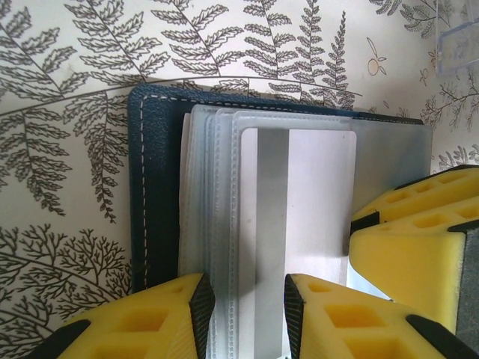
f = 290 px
Input: Between saying the card holder near 154,186 is on the photo's right and saying it is on the photo's left, which is accurate, the second or the first?
Output: the second
Input: After the wrist spins the camera 180 degrees about its viewing axis, where does the card holder near 154,186 appear, right or left?
Output: right
